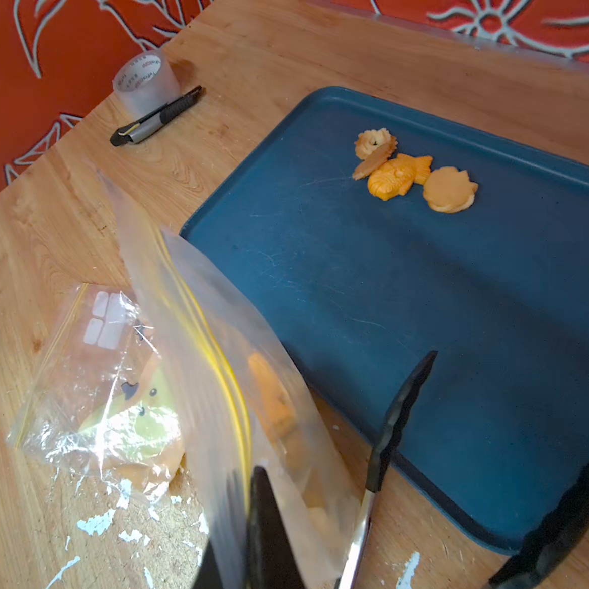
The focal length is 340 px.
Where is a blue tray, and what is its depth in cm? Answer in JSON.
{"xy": [565, 290], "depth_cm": 24.9}
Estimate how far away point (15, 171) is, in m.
0.636
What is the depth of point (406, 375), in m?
0.260
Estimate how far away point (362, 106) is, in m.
0.392
